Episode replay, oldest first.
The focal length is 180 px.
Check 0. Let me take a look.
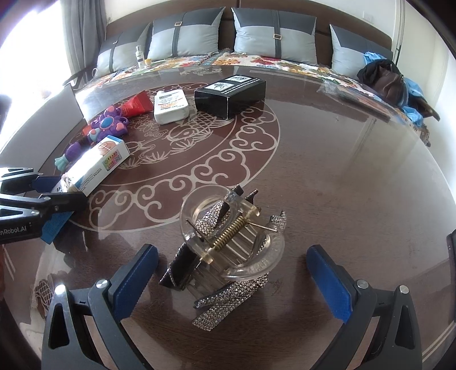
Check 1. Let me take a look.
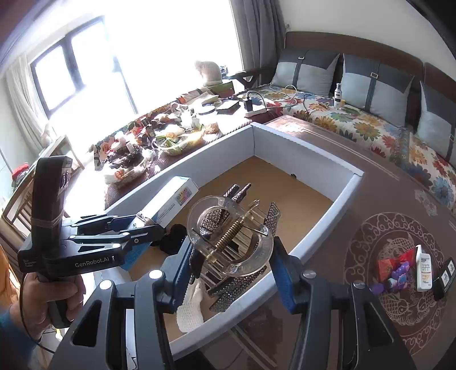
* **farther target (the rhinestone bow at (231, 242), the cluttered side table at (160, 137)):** cluttered side table
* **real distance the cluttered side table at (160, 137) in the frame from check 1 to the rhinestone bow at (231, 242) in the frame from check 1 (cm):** 75.4
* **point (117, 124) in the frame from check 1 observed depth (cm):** 240.8
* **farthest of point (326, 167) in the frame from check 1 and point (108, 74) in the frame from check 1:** point (108, 74) in the frame from check 1
